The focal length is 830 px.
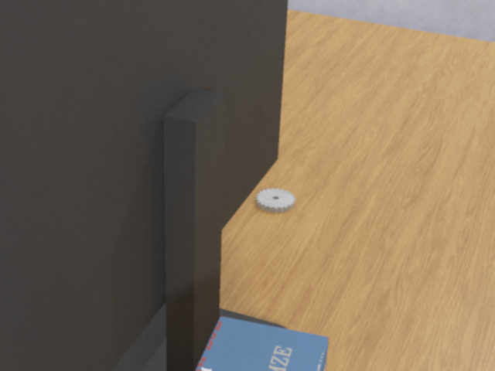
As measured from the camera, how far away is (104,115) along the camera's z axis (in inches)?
19.98

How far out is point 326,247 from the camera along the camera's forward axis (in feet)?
3.125

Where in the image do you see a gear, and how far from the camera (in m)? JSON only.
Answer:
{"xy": [275, 200], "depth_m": 1.027}

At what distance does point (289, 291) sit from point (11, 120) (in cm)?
50.9

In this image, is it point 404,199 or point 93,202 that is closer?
point 93,202

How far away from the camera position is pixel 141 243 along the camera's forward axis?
23.64 inches

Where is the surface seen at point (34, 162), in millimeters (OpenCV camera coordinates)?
(-115, -12, 445)

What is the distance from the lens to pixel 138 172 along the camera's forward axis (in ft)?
1.874

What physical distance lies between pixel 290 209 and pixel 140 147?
18.73 inches

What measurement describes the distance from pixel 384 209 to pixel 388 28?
71.6 cm

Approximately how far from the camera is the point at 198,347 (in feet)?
2.265

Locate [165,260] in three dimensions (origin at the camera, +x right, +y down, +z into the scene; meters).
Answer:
(-0.064, 0.059, 0.647)

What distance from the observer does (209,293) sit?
2.261ft

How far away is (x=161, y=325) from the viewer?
0.804 metres

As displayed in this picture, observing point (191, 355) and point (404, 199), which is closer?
point (191, 355)

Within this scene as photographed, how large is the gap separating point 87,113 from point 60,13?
0.226 ft

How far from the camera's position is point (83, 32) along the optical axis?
464 millimetres
